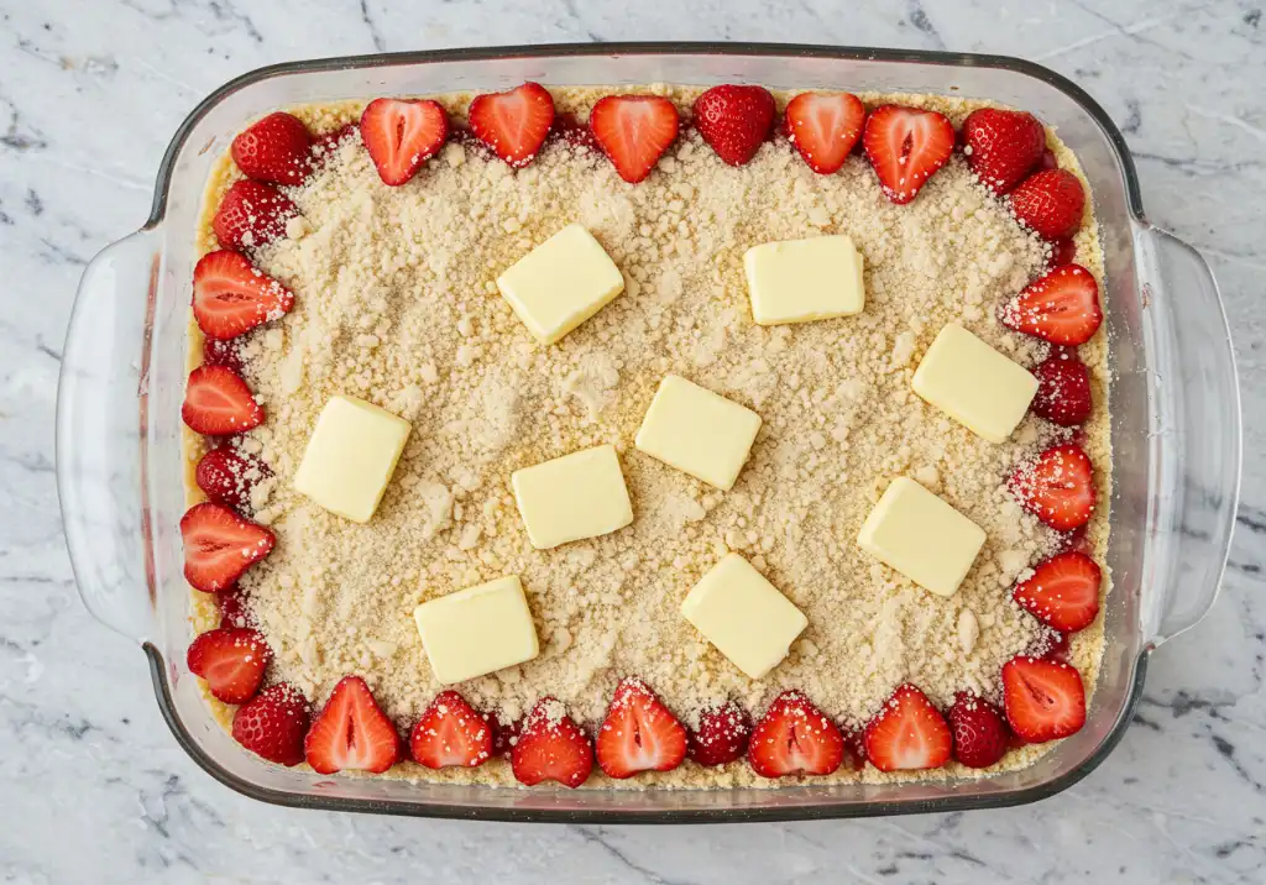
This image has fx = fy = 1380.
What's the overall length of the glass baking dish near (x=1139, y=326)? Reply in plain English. 389 mm end to end.
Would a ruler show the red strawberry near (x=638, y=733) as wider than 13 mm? yes
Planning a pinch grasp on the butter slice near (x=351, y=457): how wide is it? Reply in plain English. 28 mm wide.
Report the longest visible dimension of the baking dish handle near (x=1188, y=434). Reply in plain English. I'd put the baking dish handle near (x=1188, y=434) at 128 mm.
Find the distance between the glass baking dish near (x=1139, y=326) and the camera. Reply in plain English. Depth: 456 mm.
